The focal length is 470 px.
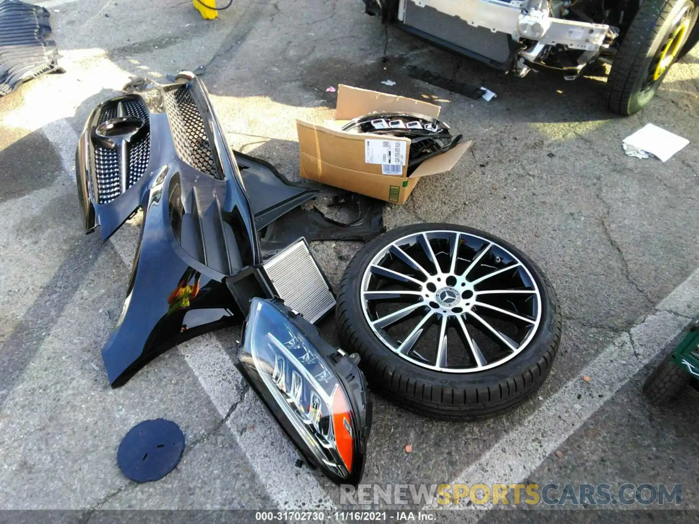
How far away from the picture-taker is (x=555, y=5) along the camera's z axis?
3586mm

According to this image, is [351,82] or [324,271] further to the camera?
[351,82]

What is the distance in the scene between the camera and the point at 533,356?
214cm

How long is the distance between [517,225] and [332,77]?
242cm

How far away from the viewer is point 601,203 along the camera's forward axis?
327 cm

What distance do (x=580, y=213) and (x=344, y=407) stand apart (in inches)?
92.3

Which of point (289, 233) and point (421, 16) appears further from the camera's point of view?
point (421, 16)

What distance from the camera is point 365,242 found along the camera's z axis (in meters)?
3.03

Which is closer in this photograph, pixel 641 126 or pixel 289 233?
pixel 289 233

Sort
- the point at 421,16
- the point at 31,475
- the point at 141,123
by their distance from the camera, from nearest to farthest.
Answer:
the point at 31,475 < the point at 141,123 < the point at 421,16

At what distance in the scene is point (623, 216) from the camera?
3.18 meters

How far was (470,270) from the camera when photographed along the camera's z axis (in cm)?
247

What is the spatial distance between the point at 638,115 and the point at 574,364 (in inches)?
104

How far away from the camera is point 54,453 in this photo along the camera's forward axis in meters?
2.16

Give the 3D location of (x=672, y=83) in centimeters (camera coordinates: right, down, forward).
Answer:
(298, -165, 430)

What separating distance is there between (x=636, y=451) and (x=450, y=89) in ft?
10.8

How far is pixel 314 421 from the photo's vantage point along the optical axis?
1728mm

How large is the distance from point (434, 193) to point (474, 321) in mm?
1313

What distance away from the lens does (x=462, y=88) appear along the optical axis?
429cm

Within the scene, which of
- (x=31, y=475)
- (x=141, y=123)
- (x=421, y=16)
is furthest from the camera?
(x=421, y=16)

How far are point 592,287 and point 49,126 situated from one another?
176 inches

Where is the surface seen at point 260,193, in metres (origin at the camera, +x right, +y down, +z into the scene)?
(-0.59, -0.46, 3.12)

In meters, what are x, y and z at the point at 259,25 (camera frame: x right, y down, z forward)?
(-1.03, -2.70, 5.32)
